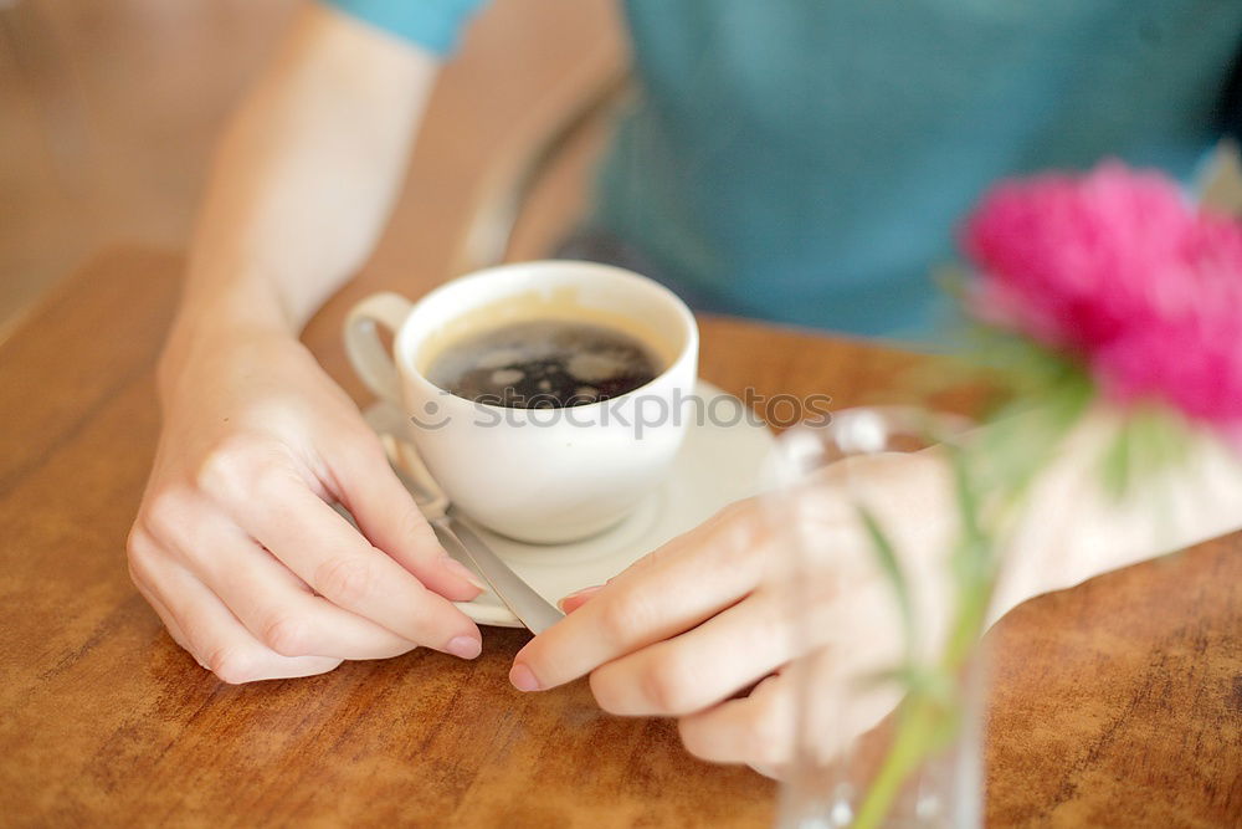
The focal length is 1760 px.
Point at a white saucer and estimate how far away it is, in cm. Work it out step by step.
Pixel: (656, 518)
Opposite edges: (458, 604), (771, 444)
Apparent size = sqrt((771 - 458)^2 + (604 - 444)^2) = 352 px
Physical size ≈ 11.0 cm
Depth = focal length * physical size / apparent size = 1760 * 11.0 / 352 = 55.0 cm
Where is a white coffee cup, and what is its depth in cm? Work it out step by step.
Pixel: (534, 443)
Opposite edges: (345, 343), (681, 438)
Apparent size = sqrt((681 - 345)^2 + (438 - 343)^2) = 349 px
Physical size ≈ 10.3 cm
Depth = focal length * physical size / apparent size = 1760 * 10.3 / 349 = 51.9 cm
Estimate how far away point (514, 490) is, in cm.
51.1
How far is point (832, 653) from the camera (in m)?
0.385
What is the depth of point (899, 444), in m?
0.410
